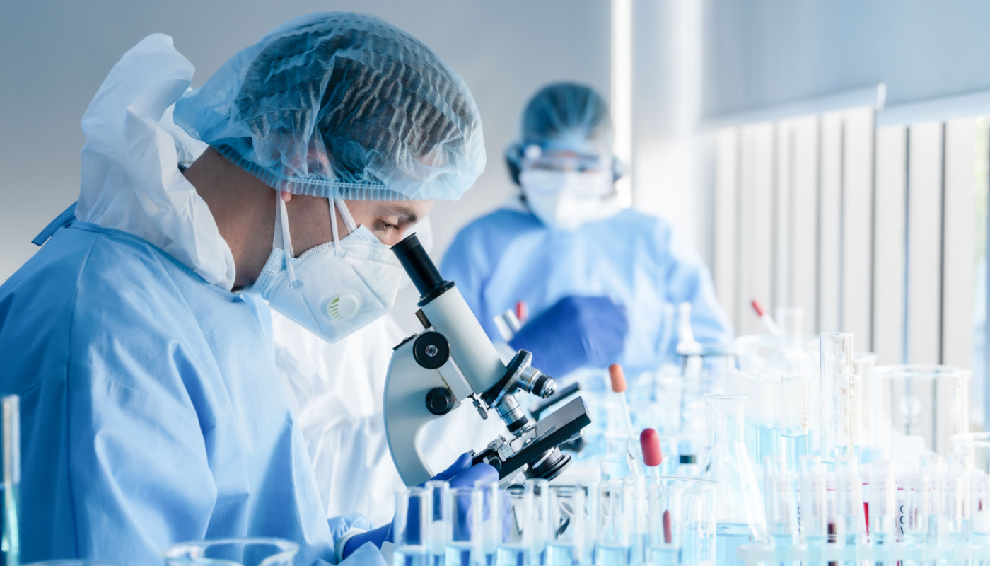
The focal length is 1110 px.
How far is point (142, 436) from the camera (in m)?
0.846
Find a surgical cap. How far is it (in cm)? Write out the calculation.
Position in the image: (341, 113)
Edges: (189, 92), (480, 134)
Size in pixels = √((480 - 189)² + (134 - 92)²) = 294 px
Real size ≈ 25.6 cm
Depth = focal length · real size / size in pixels = 1110 · 25.6 / 294 = 96.7 cm
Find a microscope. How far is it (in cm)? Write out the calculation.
Position in the image: (467, 378)
Edges: (392, 247), (546, 478)
Size in pixels = √((546 - 392)² + (478 - 247)²) = 278 px
Real size ≈ 23.8 cm
Depth = focal length · real size / size in pixels = 1110 · 23.8 / 278 = 95.0 cm
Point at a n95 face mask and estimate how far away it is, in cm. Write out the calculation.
Position in the image: (331, 277)
Edges: (261, 272), (398, 286)
Size in pixels = √((398 - 261)² + (286 - 272)²) = 138 px
Real size ≈ 12.7 cm
Depth = focal length · real size / size in pixels = 1110 · 12.7 / 138 = 102.2 cm
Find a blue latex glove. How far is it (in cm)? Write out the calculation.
Position in the image: (448, 476)
Edges: (344, 553), (488, 464)
Size in pixels = √((488 - 344)² + (553 - 464)²) = 169 px
Real size ≈ 13.9 cm
Depth = focal length · real size / size in pixels = 1110 · 13.9 / 169 = 91.3 cm
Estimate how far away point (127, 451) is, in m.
0.833
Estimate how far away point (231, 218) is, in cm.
98.7
